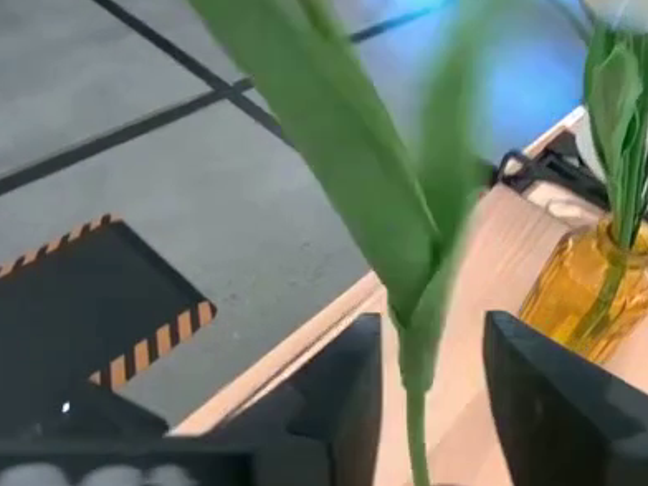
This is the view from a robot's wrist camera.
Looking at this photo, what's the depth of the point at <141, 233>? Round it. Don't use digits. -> One hundred sixty-nine centimetres.
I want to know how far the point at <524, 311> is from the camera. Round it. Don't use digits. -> Thirty-three centimetres.
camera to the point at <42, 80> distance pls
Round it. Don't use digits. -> Two hundred fifteen centimetres.
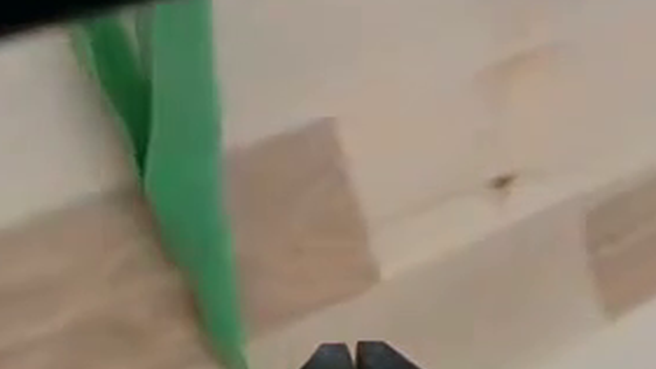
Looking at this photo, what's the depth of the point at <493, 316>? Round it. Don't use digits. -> Twenty-two centimetres.
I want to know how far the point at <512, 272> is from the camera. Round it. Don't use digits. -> Twenty-three centimetres.
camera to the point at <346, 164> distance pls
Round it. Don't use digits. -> Twenty centimetres.
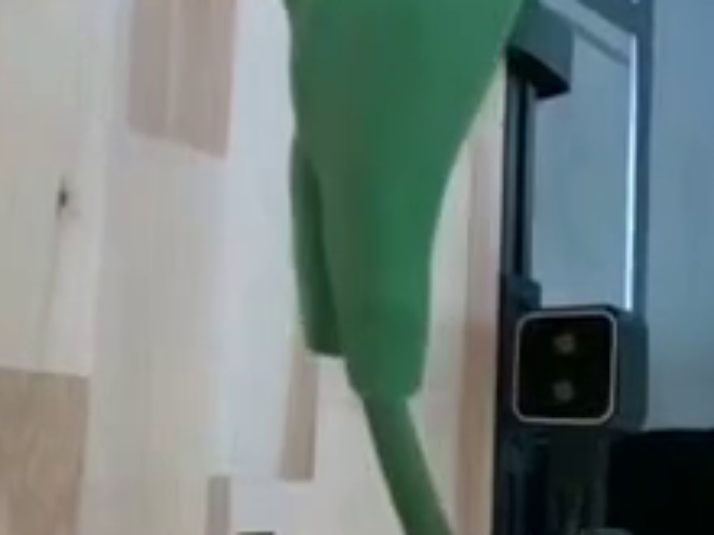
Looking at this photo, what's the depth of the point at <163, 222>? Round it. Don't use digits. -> Thirty-two centimetres.
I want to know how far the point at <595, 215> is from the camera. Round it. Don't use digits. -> Two hundred fourteen centimetres.
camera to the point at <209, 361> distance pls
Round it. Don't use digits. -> Thirty-three centimetres.
